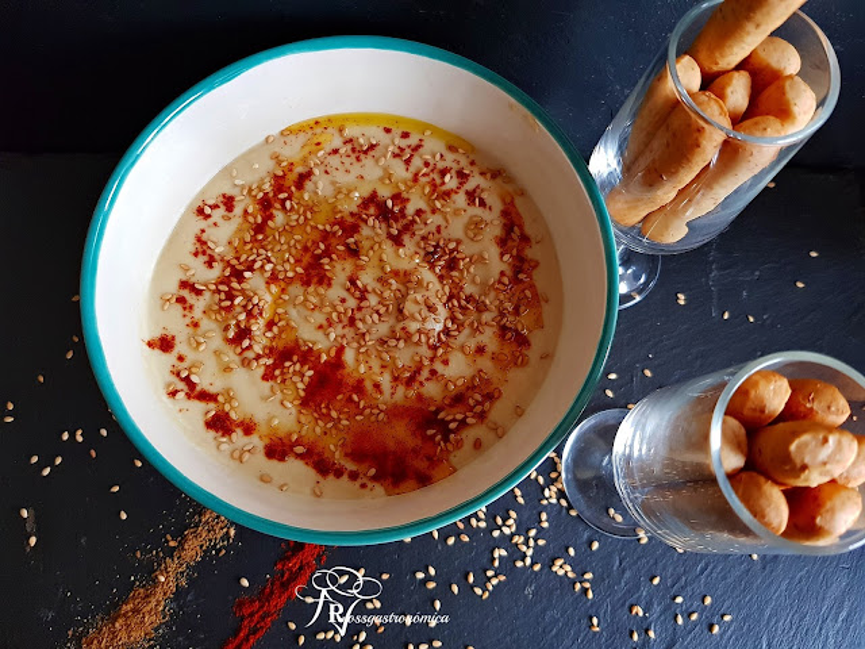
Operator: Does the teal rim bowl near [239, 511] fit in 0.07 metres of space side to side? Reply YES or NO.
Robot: NO
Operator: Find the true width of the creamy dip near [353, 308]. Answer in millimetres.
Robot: 121 millimetres
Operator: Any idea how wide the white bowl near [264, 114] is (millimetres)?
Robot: 153 millimetres
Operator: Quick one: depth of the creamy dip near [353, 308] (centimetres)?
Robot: 37 centimetres
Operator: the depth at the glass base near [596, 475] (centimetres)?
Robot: 37 centimetres
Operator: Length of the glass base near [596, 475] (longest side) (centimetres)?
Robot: 4 centimetres
